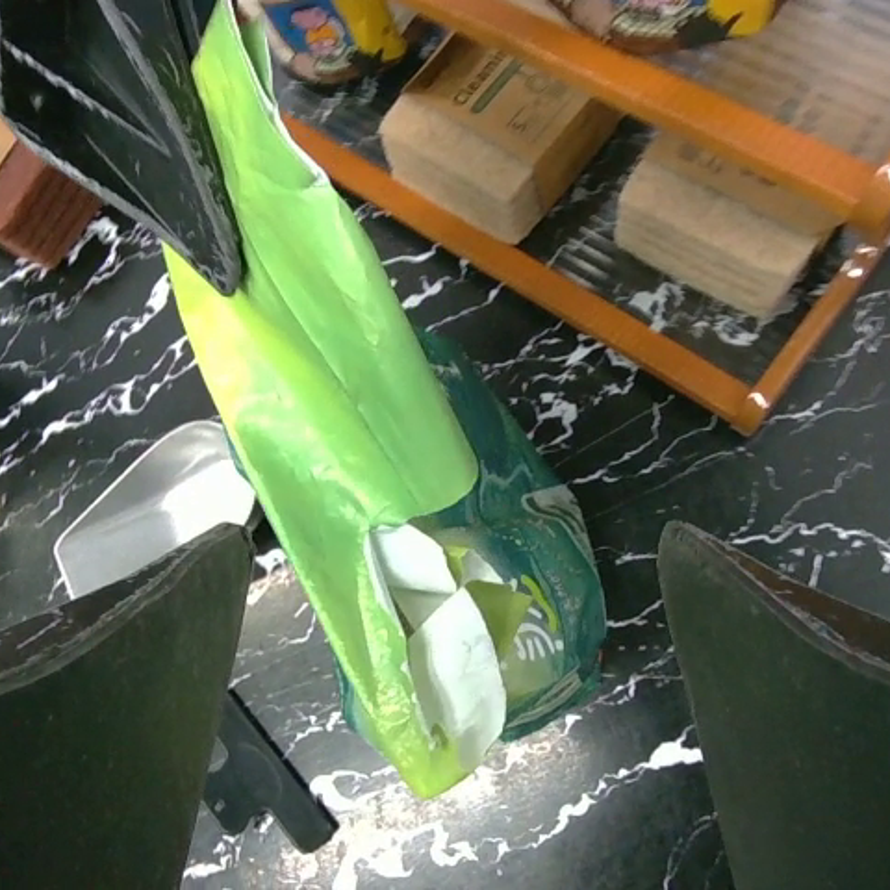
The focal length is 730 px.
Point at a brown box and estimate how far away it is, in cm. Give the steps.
Pixel: (484, 134)
Edges: (406, 85), (570, 183)
Size in pixels = √((570 − 406)² + (183 − 85)²) = 191 px
Physical size ≈ 11.0 cm
Depth = focal length × physical size / size in pixels = 730 × 11.0 / 191 = 42.0 cm
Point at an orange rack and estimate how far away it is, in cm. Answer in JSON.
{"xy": [872, 195], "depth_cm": 24.7}
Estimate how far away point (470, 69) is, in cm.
41.3
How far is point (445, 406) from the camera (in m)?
0.182
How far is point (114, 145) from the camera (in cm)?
19.4
